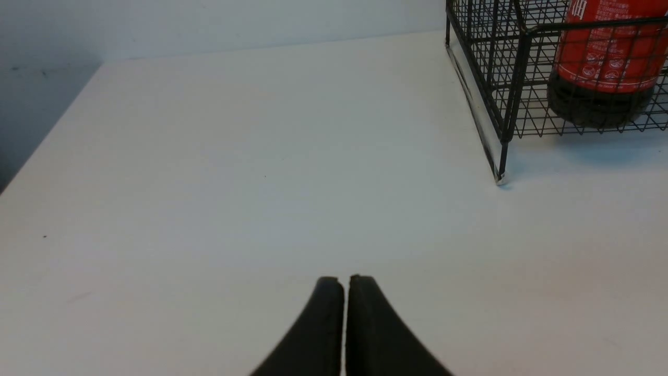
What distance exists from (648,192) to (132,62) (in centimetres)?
53.1

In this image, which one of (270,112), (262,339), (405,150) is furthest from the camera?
(270,112)

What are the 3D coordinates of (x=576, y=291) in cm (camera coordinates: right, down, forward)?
(13.9, 5.6, 27.3)

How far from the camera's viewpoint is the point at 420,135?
0.402m

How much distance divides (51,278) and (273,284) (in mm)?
150

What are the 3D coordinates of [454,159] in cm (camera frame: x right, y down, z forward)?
(9.4, -2.8, 37.4)

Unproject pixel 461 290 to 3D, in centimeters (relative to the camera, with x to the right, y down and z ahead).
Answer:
(7.4, 5.7, 27.9)

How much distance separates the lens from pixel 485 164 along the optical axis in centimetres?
36.5

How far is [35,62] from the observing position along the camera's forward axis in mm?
555

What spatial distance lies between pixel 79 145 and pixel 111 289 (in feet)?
0.622

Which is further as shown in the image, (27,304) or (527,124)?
(527,124)

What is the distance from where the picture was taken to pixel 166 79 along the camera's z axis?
516 millimetres

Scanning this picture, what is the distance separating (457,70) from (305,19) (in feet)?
0.601

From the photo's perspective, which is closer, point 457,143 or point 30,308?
point 30,308

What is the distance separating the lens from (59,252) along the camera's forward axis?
0.330 m

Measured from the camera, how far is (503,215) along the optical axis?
0.322 meters

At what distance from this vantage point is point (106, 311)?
289 mm

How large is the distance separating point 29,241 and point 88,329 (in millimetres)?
108

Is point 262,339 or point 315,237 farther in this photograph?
point 315,237

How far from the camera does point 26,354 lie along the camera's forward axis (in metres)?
0.270

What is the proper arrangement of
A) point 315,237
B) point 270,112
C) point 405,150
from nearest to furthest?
point 315,237 < point 405,150 < point 270,112

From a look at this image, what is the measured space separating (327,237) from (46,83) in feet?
1.505

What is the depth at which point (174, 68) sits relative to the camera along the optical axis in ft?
1.754
